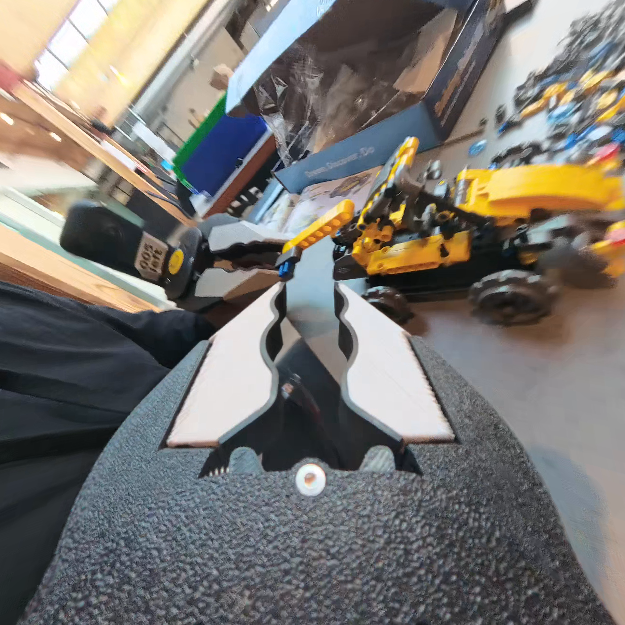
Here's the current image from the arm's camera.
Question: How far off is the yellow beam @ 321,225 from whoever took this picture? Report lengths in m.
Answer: 0.148 m, roughly.

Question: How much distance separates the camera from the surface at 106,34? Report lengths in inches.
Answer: It's about 169.0 in away.

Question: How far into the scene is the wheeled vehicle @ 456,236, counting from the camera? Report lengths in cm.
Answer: About 17.3 cm from the camera.

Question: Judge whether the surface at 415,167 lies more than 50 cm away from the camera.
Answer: no

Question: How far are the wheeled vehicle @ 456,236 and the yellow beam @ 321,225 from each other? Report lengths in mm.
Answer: I'd say 94 mm.

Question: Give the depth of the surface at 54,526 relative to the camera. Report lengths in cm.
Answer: Roughly 16.3 cm.

